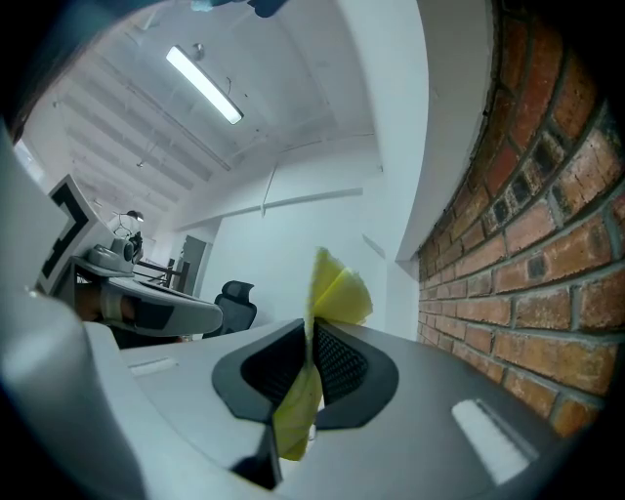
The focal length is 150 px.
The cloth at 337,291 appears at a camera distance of 10.8 centimeters.
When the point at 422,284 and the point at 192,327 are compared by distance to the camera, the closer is the point at 192,327.
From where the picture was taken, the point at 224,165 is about 244.9 centimeters away.
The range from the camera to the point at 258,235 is 169.7 centimeters.
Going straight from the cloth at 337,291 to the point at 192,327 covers 12.0 centimeters.
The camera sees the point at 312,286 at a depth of 10.2 centimeters.
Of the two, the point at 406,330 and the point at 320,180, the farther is the point at 320,180.
